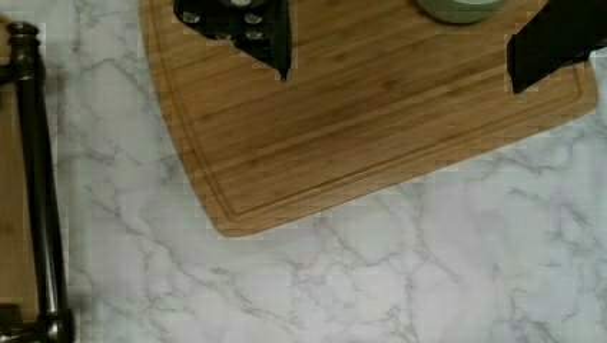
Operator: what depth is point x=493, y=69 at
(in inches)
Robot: 17.1 inches.
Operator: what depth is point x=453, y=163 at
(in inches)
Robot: 17.5 inches.
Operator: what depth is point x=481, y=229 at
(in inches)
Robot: 17.1 inches.
